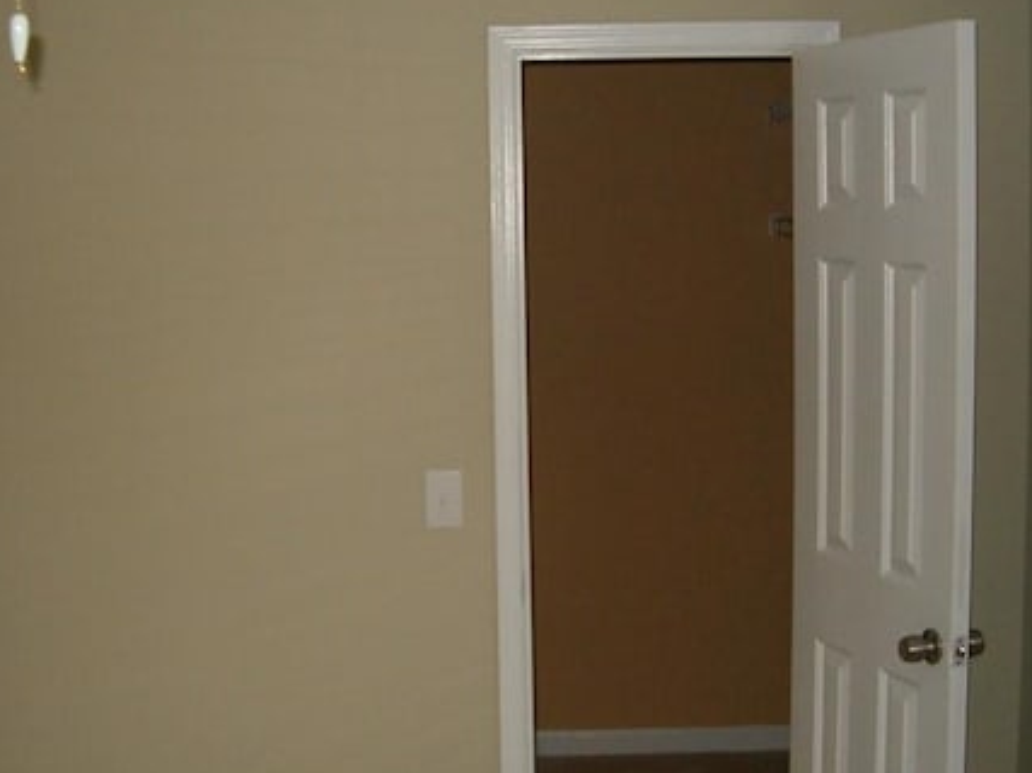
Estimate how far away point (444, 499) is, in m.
2.629
